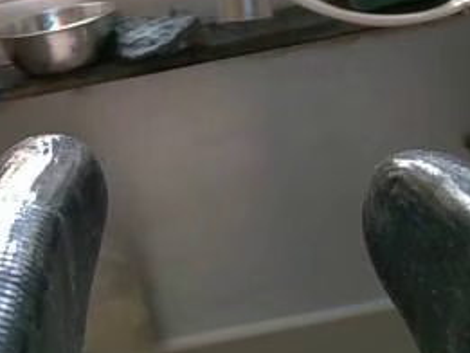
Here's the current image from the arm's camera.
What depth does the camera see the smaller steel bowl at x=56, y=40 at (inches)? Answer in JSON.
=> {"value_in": 18.9}
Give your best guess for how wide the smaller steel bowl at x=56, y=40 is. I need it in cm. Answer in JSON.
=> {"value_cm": 7.6}
